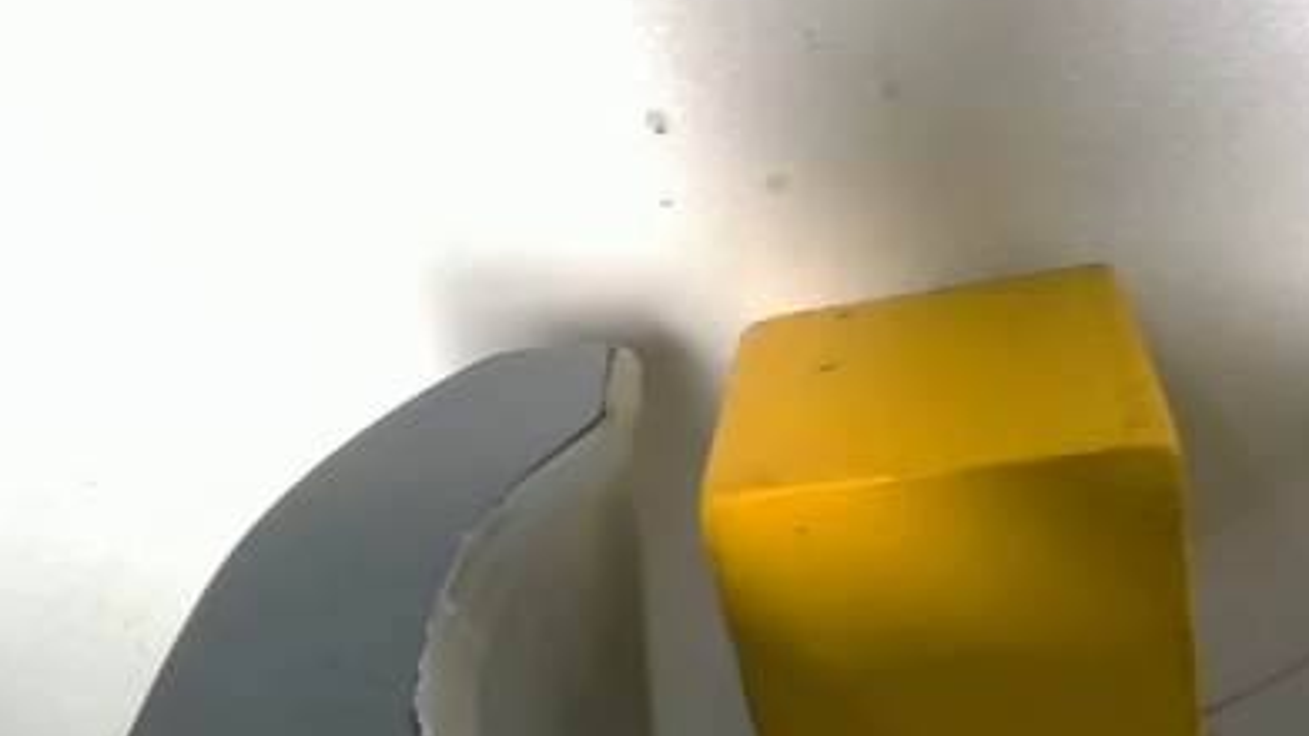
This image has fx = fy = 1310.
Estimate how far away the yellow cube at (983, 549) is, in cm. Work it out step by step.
Real span ≈ 4.0 cm
Endpoints: (717, 567), (1184, 536)
Span in pixels = √((1184 − 717)² + (567 − 536)²) = 468 px
Depth = focal length × real span ÷ span in pixels = 1310 × 4.0 ÷ 468 = 11.2 cm
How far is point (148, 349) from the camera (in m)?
0.165
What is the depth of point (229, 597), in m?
0.091
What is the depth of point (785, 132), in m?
0.138
